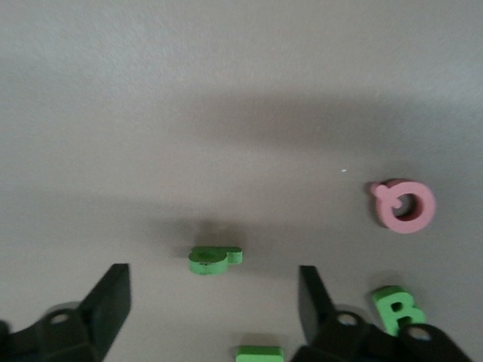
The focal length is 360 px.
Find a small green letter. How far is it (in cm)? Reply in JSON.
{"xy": [399, 311], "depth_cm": 22.6}
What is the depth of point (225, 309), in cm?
23.6
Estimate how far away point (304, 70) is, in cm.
20.7
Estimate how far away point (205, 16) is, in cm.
20.3
